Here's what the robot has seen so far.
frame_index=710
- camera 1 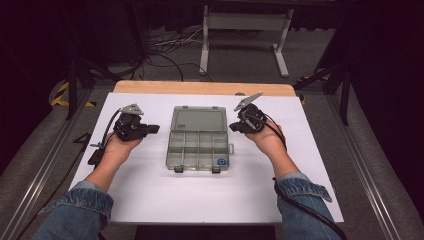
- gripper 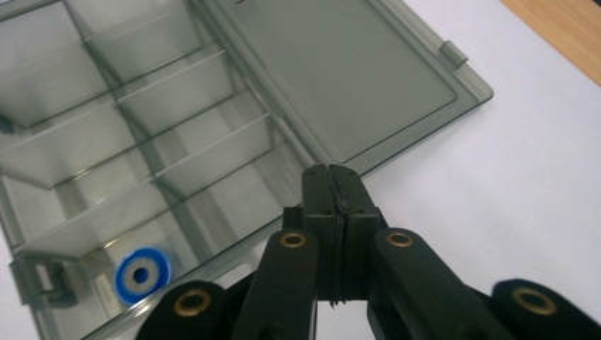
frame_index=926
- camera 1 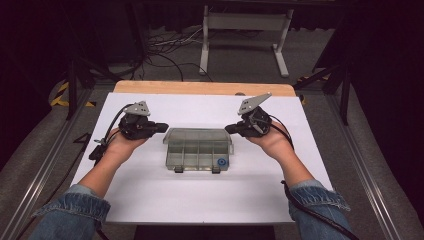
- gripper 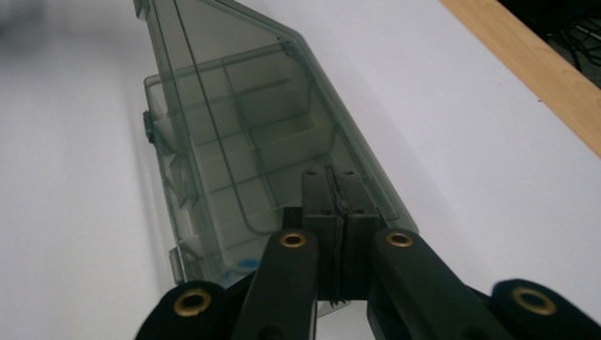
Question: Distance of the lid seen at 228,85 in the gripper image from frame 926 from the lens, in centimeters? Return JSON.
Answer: {"answer_cm": 27.3}

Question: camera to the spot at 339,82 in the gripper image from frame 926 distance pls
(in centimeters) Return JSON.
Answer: {"answer_cm": 30.6}

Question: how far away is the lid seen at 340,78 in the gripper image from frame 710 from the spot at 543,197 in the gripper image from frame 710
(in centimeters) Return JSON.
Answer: {"answer_cm": 14.9}

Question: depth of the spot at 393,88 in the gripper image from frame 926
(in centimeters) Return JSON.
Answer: {"answer_cm": 30.4}

